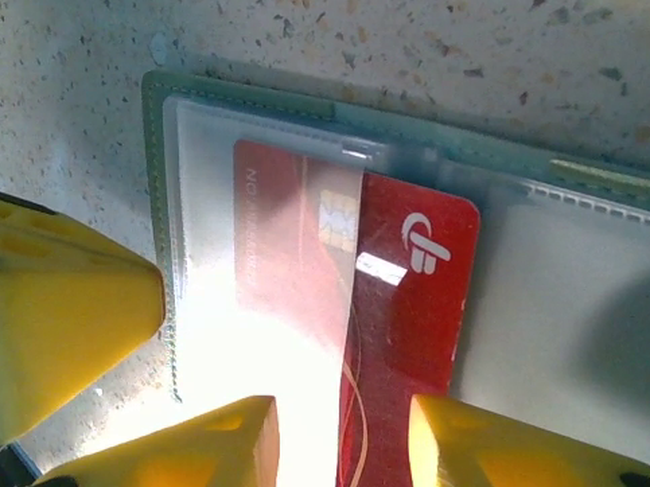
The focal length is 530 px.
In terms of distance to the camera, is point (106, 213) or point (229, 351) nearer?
point (229, 351)

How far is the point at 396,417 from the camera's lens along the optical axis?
0.11 m

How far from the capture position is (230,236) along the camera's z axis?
134 mm

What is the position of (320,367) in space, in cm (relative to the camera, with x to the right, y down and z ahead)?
(-0.1, 2.9, 12.5)

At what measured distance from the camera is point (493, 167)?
0.09 m

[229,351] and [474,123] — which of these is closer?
[474,123]

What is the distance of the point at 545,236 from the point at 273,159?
0.194ft

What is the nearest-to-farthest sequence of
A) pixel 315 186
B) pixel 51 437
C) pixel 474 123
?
1. pixel 474 123
2. pixel 315 186
3. pixel 51 437

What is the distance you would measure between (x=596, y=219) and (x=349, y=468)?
8.3 centimetres

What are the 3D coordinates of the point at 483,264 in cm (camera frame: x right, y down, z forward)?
(2.8, 0.4, 9.2)

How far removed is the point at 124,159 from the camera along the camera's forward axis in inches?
6.45

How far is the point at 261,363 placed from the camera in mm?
141

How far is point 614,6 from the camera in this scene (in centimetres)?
6.9

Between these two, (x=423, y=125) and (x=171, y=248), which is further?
(x=171, y=248)

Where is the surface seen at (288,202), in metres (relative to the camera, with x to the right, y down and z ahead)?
(-0.008, -0.009, 0.116)

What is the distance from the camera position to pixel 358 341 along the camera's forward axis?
4.45 inches

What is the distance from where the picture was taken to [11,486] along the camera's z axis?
374 mm

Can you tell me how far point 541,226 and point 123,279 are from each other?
0.271 feet

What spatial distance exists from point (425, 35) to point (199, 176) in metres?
0.07

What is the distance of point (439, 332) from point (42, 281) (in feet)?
0.24

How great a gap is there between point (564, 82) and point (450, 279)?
3.7 centimetres

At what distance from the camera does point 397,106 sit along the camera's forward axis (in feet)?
0.31

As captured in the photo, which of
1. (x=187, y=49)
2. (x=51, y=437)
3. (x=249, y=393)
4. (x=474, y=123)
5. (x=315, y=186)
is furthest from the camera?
(x=51, y=437)
